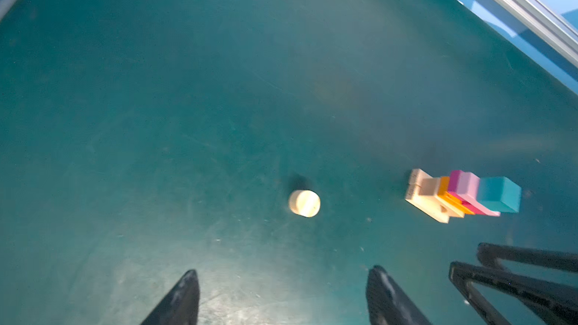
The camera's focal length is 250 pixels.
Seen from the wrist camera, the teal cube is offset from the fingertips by 10 inches right.
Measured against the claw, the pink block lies right.
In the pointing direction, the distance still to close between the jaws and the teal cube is 7 inches.
